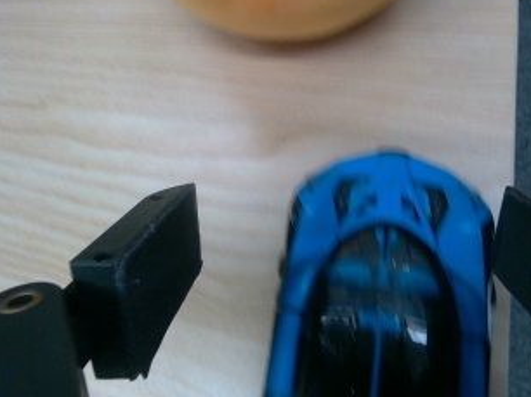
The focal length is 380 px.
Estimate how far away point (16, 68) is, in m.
0.209
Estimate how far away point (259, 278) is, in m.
0.147
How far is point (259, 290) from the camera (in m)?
0.145
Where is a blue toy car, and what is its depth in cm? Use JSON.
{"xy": [380, 333], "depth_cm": 10.6}
